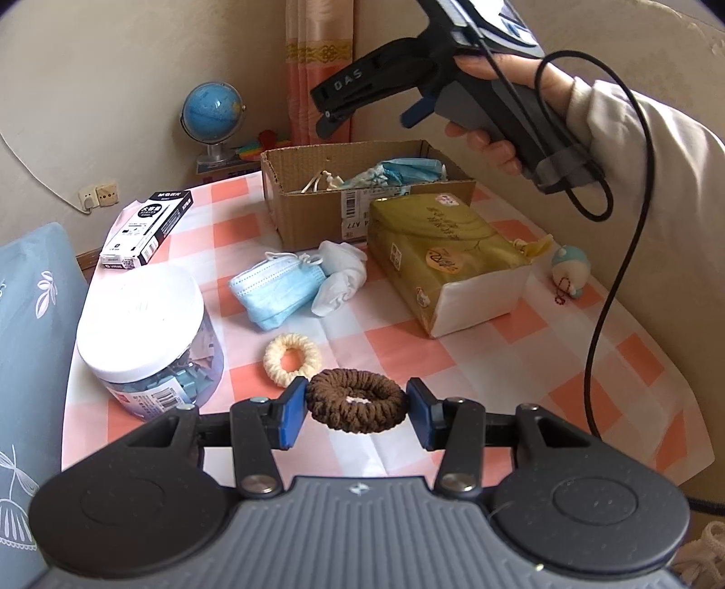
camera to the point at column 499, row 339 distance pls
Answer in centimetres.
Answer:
The depth is 27.1 cm.
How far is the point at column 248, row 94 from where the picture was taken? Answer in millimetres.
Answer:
1022 mm, roughly.
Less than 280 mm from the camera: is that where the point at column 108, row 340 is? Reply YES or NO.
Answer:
YES.
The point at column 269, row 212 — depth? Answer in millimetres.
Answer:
About 402 mm from the camera.
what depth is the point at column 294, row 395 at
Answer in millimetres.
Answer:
Looks like 121 mm.
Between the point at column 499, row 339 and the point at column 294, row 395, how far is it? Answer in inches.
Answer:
I get 8.2 in.
